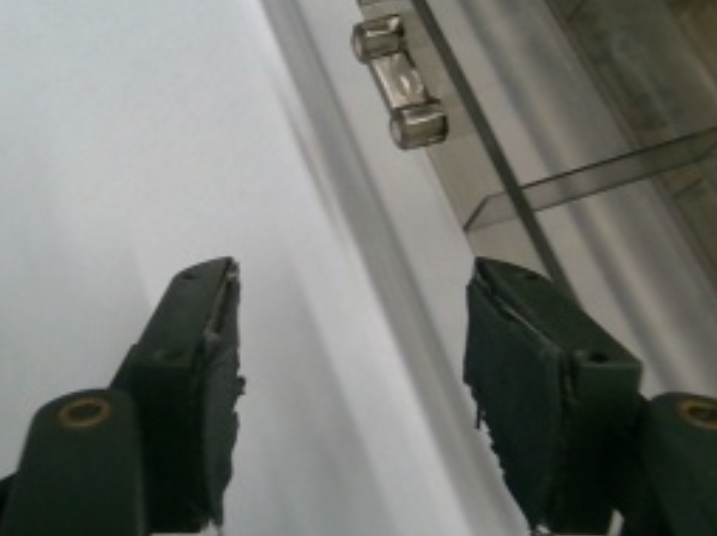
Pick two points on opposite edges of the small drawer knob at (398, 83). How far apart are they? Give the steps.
Real size: about 1.0 cm
Endpoints: (378, 92), (419, 74)
Apparent size = sqrt((419 - 378)^2 + (92 - 74)^2) = 45 px
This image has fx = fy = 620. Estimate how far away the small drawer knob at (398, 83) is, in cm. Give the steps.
Distance from the camera = focal length * real size / apparent size = 620 * 1.0 / 45 = 13.8 cm
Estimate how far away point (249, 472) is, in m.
0.145
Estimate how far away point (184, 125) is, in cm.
17.8
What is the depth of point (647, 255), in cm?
18.5
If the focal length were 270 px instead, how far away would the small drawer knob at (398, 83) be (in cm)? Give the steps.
Distance from the camera = focal length * real size / apparent size = 270 * 1.0 / 45 = 6.0 cm
